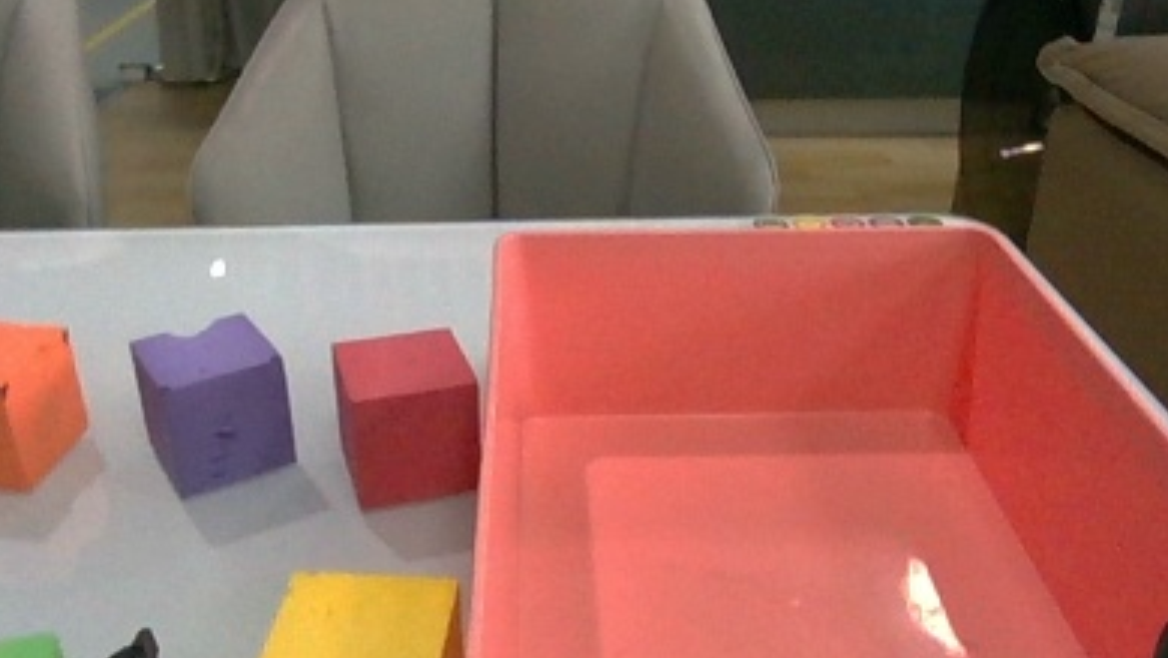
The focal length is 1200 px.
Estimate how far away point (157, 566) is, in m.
0.536
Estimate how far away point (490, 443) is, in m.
0.411
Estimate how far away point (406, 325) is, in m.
0.737
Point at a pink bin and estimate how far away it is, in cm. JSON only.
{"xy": [845, 542], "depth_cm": 53.5}
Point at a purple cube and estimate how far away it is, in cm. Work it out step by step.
Location: (217, 410)
Edge pixels: (198, 333), (237, 481)
Size in the image = √((237 - 198)² + (481 - 333)²) = 153 px
Real size ≈ 7.5 cm
Distance from the camera = focal length × real size / size in the image = 1200 × 7.5 / 153 = 58.8 cm
